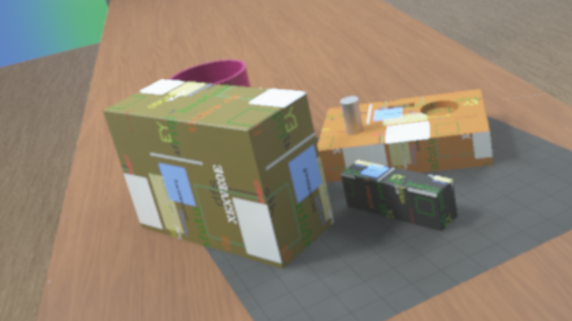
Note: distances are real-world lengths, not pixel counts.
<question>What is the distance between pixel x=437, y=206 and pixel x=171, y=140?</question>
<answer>8.2 in</answer>
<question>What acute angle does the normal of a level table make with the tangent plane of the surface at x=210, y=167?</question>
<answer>0 degrees</answer>
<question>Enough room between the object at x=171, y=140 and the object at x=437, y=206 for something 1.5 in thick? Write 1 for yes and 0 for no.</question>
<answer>0</answer>
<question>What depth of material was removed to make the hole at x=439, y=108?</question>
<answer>0.3 in</answer>
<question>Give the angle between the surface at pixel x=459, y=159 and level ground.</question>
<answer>90 degrees</answer>
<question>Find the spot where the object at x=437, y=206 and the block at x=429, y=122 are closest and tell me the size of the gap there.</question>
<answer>1.1 in</answer>
